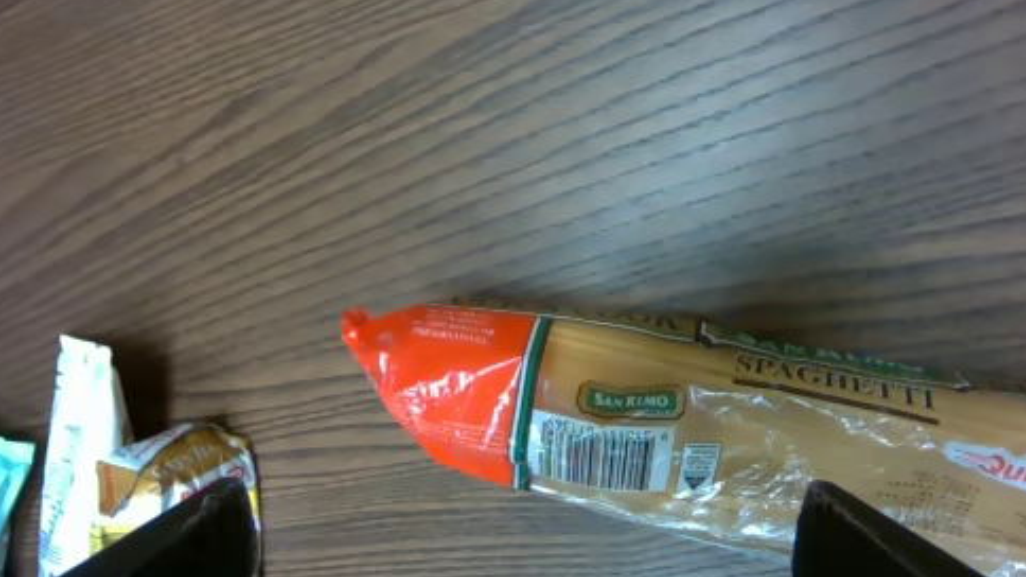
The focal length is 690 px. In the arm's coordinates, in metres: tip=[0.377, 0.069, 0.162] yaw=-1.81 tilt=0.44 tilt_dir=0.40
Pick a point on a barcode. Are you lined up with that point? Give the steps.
Barcode: pixel (609, 459)
Going straight down, the gripper lands at: (630, 349)
Error right in the image ≈ -0.005 m
Error up in the image ≈ -0.033 m
Image right, in the arm's axes = (cos(yaw), sin(yaw)) = (cos(-1.81), sin(-1.81)) = (-0.237, -0.972)
Image up, in the arm's axes = (-sin(yaw), cos(yaw)) = (0.972, -0.237)
Move = error right * image right + error up * image up = -0.005 * (-0.237, -0.972) + (-0.033) * (0.972, -0.237) = (-0.031, 0.013) m
Goal = tip + move = (0.377, 0.069) + (-0.031, 0.013) = (0.346, 0.082) m
Distance to move = sqrt((-0.031)^2 + 0.013^2) = 0.034 m
Lined up (within 0.02 m)? 0.034 >= 0.02, so no
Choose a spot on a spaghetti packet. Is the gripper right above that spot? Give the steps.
Spaghetti packet: pixel (662, 418)
Going straight down, the gripper lands at: (630, 349)
Error right in the image ≈ 0.011 m
Error up in the image ≈ -0.019 m
Image right, in the arm's axes = (cos(yaw), sin(yaw)) = (cos(-1.81), sin(-1.81)) = (-0.237, -0.972)
Image up, in the arm's axes = (-sin(yaw), cos(yaw)) = (0.972, -0.237)
Move = error right * image right + error up * image up = 0.011 * (-0.237, -0.972) + (-0.019) * (0.972, -0.237) = (-0.021, -0.006) m
Goal = tip + move = (0.377, 0.069) + (-0.021, -0.006) = (0.356, 0.063) m
Distance to move = sqrt((-0.021)^2 + (-0.006)^2) = 0.022 m
Lined up (within 0.02 m)? 0.022 >= 0.02, so no
